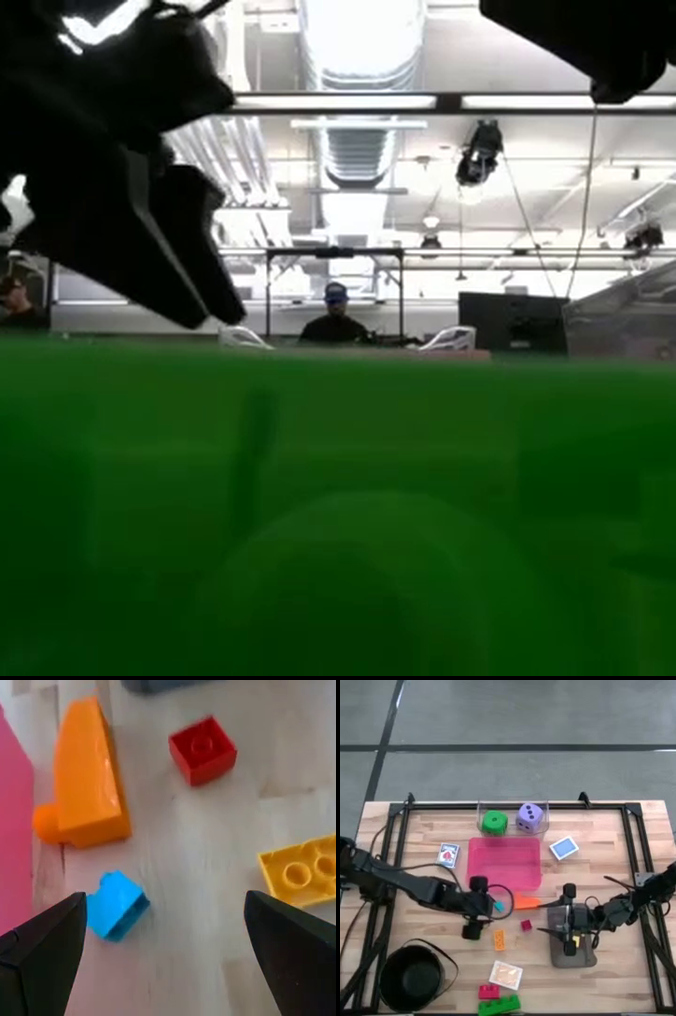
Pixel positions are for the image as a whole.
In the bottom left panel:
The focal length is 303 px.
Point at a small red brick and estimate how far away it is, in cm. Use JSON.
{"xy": [203, 749], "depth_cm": 18.8}
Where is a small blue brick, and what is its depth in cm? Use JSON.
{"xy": [117, 904], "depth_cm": 15.4}
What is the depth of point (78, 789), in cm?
18.0
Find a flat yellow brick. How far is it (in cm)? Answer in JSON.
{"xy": [333, 863], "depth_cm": 15.2}
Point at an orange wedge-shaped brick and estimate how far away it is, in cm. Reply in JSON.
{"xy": [87, 777], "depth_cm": 18.2}
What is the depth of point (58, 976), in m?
0.078
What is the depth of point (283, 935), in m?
0.082
